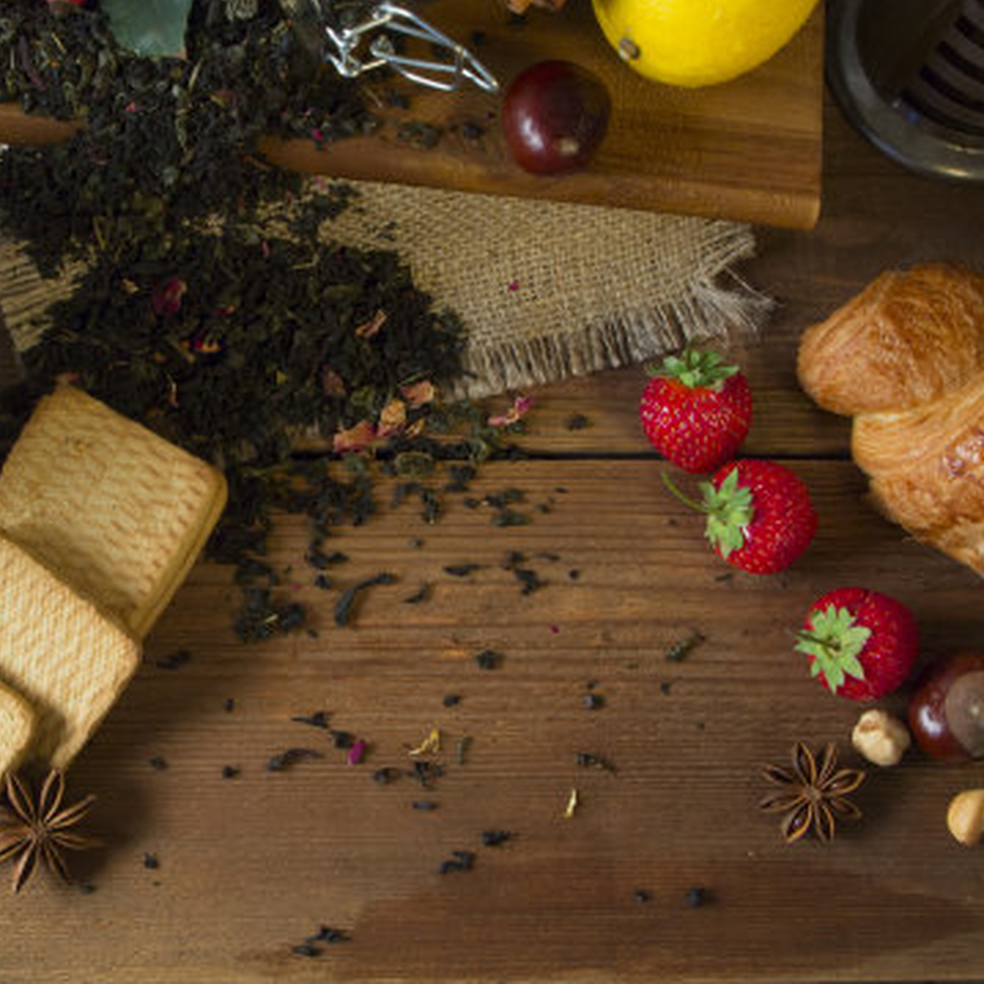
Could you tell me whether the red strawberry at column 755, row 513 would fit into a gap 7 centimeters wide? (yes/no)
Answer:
Yes
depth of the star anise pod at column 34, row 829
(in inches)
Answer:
20.4 inches
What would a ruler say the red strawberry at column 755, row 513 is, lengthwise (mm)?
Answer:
40 millimeters
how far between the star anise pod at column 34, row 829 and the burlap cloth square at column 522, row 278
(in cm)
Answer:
19.6 centimeters
